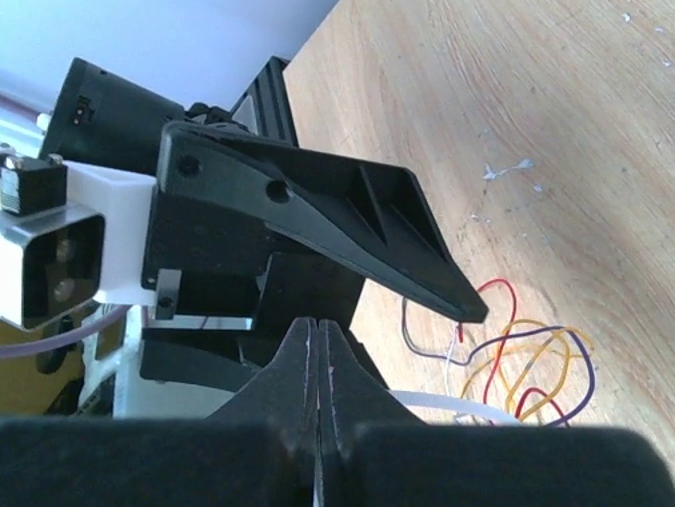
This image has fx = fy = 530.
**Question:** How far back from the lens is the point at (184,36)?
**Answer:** Looking through the camera, the point at (184,36) is about 745 millimetres away.

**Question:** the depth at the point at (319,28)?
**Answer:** From the viewpoint of this photo, the point at (319,28) is 702 millimetres away.

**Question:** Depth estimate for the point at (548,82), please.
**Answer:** The camera sees the point at (548,82) at a depth of 384 millimetres.

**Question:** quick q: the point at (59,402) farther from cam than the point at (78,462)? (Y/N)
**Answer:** Y

